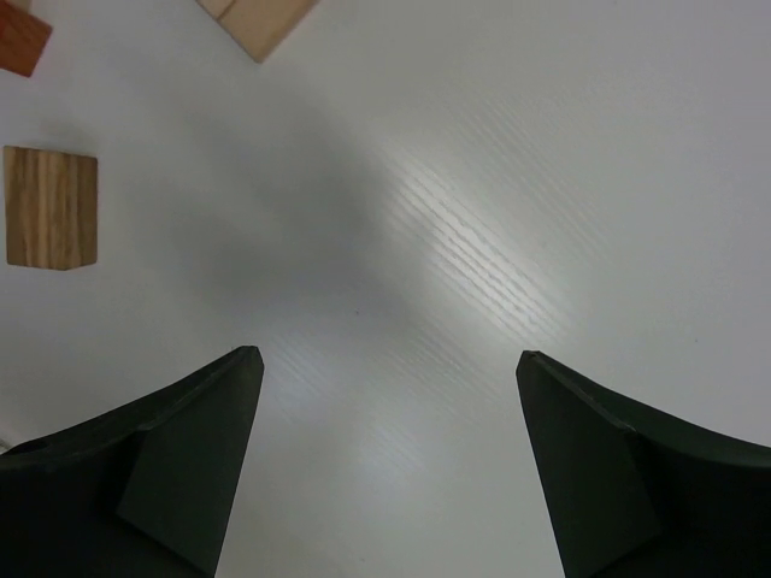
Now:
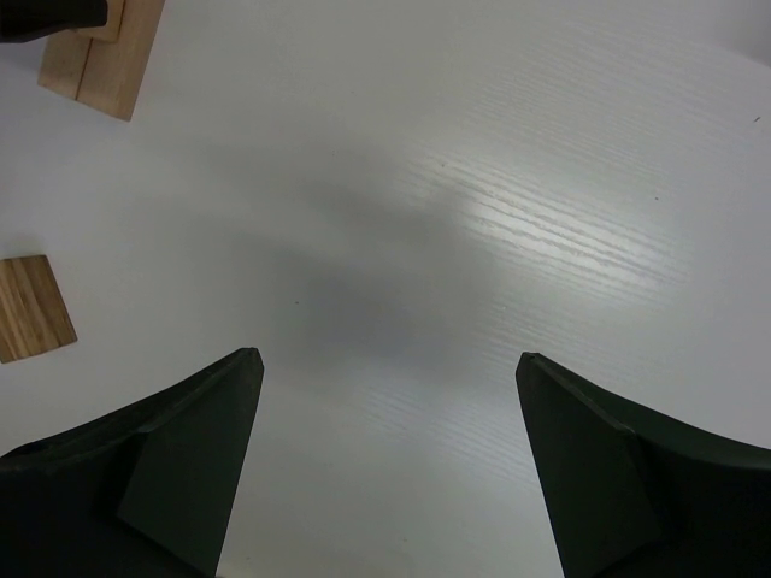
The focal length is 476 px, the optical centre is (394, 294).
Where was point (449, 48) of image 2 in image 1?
[592, 145]
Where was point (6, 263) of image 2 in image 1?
[64, 158]
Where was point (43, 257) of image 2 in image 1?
[95, 161]
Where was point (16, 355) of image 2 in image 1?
[31, 261]
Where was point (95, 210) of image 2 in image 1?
[179, 137]
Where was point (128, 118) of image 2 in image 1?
[260, 61]
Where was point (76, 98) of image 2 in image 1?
[218, 20]
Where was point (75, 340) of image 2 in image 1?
[94, 262]
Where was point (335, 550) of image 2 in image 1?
[291, 552]
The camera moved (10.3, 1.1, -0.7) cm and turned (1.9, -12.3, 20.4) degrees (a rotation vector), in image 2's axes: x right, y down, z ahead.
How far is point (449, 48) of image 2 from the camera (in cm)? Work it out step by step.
In image 1: (592, 145)
Lens distortion: small
Without the rotation = (592, 145) rotated by (-1.9, 12.3, -20.4) degrees = (648, 63)
Shift in x = 648 − 449 = 199 px
Pixels from centre = 648 − 394 = 254 px
Depth = (focal length × move right − pixels from centre × move ahead) ÷ shift = (476 × 10.3 − 254 × (-0.7)) ÷ 199 = (4902.8 − (-177.8)) ÷ 199 = 5080.6 ÷ 199 = 25.5 cm
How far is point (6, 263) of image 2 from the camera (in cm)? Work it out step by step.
In image 1: (64, 158)
Lens distortion: small
Without the rotation = (64, 158) rotated by (-1.9, 12.3, -20.4) degrees = (177, 281)
Shift in x = 177 − 6 = 171 px
Pixels from centre = 177 − 394 = -217 px
Depth = (focal length × move right − pixels from centre × move ahead) ÷ shift = (476 × 10.3 − (-217) × (-0.7)) ÷ 171 = (4902.8 − 151.9) ÷ 171 = 4750.9 ÷ 171 = 27.8 cm
